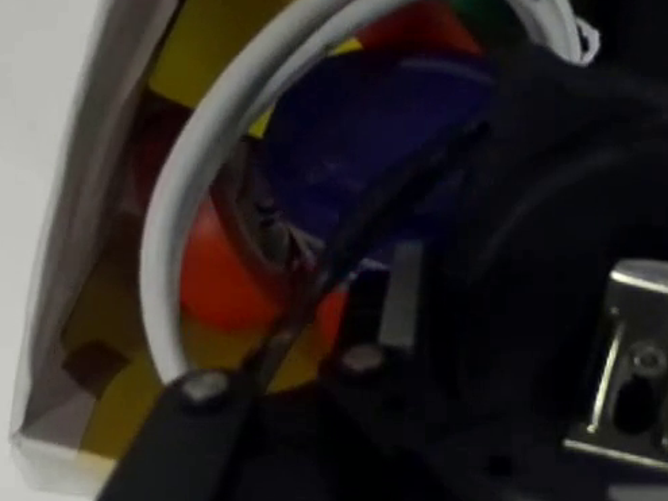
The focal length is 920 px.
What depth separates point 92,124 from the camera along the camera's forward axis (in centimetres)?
19.3

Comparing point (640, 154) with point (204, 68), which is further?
point (204, 68)

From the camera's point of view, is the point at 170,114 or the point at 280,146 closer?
the point at 280,146

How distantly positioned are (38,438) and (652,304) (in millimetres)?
156

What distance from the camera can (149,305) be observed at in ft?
0.602

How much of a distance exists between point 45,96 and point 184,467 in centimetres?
20.9

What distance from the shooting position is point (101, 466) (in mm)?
236

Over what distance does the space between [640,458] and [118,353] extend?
0.160 m

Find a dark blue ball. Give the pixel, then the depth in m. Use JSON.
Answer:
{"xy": [360, 134], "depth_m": 0.197}

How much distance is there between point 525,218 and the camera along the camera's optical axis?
13.1 centimetres

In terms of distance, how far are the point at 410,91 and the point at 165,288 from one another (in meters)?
0.066

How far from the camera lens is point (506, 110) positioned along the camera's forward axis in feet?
0.439

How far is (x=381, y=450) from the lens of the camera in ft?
0.336

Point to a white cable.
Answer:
(195, 162)

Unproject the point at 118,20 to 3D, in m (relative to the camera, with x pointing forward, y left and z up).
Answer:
(0.173, 0.039, 0.042)

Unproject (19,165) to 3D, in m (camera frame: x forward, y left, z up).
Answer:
(0.303, 0.097, 0.027)

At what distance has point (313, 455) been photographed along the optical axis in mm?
115

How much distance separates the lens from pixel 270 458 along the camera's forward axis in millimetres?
114

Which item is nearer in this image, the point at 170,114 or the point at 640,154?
the point at 640,154
